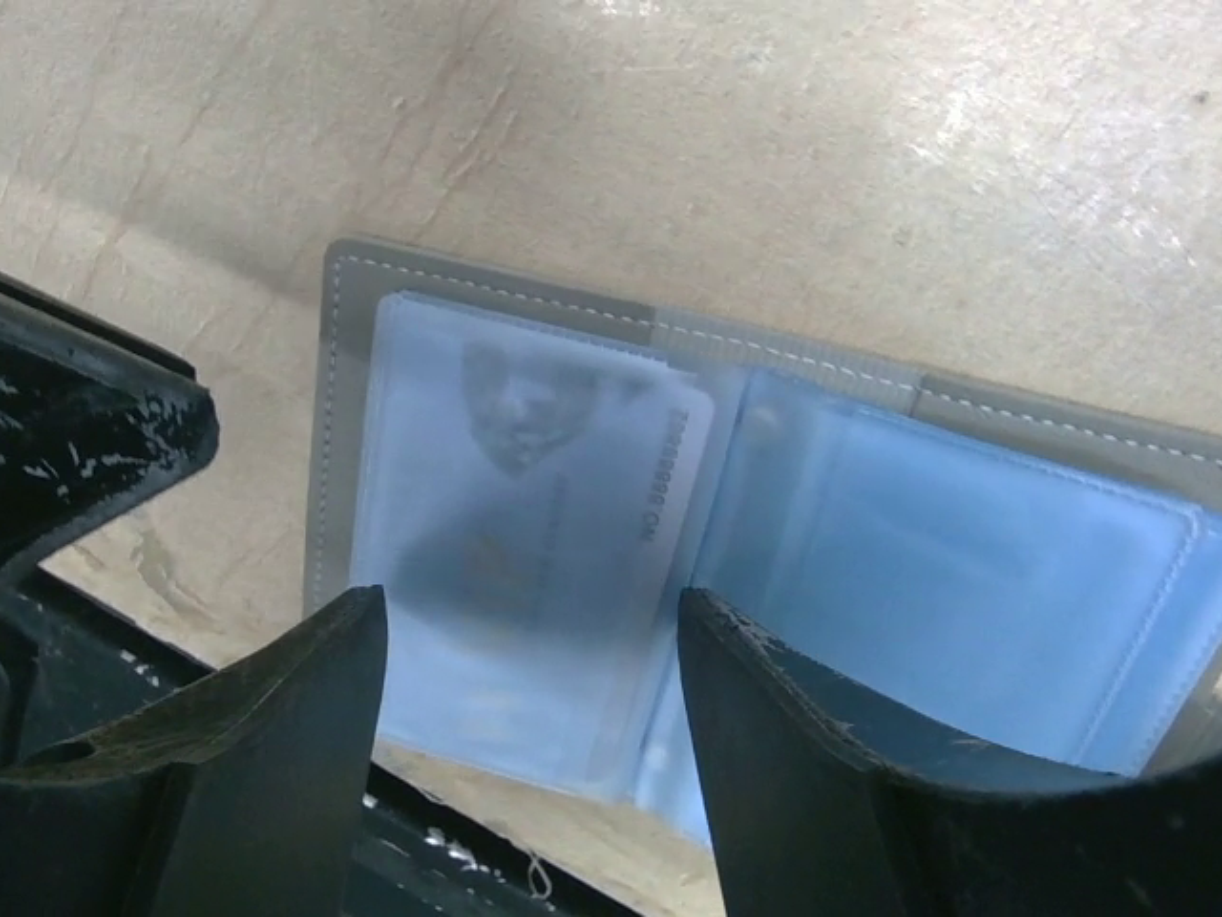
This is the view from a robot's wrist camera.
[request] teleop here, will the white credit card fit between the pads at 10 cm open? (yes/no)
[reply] Yes
